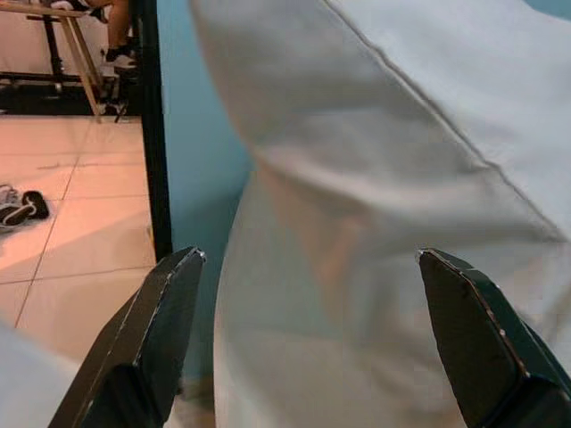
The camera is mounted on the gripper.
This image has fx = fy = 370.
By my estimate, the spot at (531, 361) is 67 mm from the camera.
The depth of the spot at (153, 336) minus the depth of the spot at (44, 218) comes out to -1061 mm.
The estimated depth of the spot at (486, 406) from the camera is 76 mm.
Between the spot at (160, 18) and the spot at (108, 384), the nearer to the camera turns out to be the spot at (108, 384).
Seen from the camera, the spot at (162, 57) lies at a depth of 486 mm.
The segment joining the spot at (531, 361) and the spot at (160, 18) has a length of 522 mm.
